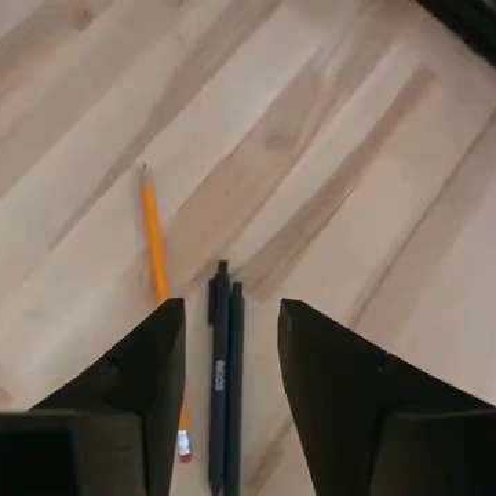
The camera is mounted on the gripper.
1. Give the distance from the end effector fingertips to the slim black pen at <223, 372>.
181 millimetres
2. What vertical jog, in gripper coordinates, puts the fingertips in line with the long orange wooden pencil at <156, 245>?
47 millimetres down
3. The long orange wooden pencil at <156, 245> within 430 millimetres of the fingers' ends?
yes
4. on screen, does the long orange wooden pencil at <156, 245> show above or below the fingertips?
above
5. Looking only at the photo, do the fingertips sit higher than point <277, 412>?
yes
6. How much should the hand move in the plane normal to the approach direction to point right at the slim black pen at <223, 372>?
6 millimetres right, then 117 millimetres down
